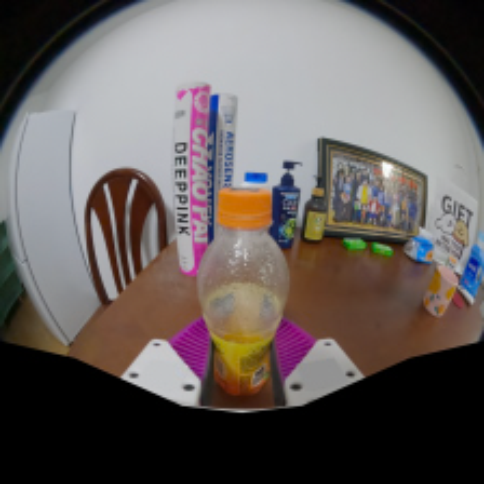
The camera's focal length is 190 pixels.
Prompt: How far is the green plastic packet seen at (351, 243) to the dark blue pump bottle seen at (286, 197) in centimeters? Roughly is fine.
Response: Around 28 cm.

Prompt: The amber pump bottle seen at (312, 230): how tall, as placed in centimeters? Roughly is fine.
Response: It's 16 cm tall.

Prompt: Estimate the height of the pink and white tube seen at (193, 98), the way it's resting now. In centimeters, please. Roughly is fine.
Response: It's 38 cm tall.

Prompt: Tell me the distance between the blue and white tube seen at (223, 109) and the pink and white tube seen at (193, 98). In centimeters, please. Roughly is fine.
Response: 10 cm or so.

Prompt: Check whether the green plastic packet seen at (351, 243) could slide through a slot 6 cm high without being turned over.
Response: Yes

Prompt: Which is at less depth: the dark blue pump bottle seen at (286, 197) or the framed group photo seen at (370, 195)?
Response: the dark blue pump bottle

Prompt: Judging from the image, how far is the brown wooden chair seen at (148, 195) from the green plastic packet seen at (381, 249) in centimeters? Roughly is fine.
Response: approx 82 cm

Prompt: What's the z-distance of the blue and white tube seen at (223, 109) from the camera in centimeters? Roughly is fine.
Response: It's roughly 34 cm from the lens.

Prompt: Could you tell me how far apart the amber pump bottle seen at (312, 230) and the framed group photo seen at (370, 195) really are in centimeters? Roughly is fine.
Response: That's roughly 31 cm.

